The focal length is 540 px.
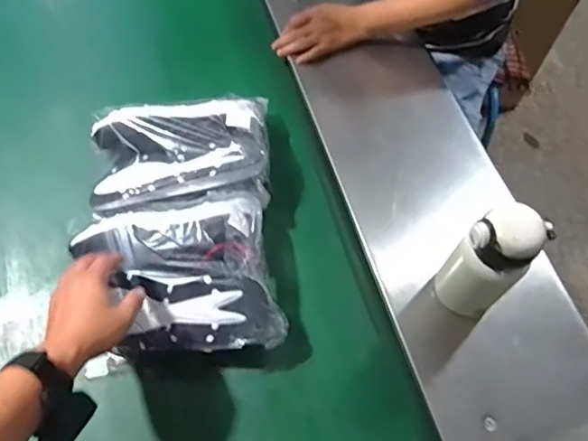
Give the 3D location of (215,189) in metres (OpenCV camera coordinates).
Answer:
(-0.114, -0.045, 0.770)

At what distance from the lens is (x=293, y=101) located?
3.135ft

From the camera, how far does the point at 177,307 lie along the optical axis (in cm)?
69.2

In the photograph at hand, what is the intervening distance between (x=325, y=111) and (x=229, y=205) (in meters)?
0.334

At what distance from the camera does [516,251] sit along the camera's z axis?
580 millimetres

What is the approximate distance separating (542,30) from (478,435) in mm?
1265

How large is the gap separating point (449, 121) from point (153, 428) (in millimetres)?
660

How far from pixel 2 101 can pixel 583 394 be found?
1.198 metres

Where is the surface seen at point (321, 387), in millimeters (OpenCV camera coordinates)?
(35, 219, 712)

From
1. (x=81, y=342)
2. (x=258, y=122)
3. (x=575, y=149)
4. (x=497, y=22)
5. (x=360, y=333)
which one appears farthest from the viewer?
(x=575, y=149)

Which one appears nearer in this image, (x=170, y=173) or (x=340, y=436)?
(x=340, y=436)

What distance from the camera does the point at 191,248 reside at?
708 millimetres

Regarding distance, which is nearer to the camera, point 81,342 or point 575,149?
point 81,342

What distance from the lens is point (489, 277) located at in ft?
2.071

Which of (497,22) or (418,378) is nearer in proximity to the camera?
(418,378)

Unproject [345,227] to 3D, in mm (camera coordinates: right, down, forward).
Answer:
(77, 10, 814)

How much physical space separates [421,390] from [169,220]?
39.8 cm

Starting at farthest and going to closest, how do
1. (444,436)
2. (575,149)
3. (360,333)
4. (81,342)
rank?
(575,149) > (360,333) > (444,436) > (81,342)

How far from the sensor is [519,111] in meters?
1.813

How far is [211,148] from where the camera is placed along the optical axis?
0.813 meters

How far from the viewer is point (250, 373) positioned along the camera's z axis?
71.8 cm

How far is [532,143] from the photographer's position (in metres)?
1.779

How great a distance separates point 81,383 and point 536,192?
143.3 centimetres
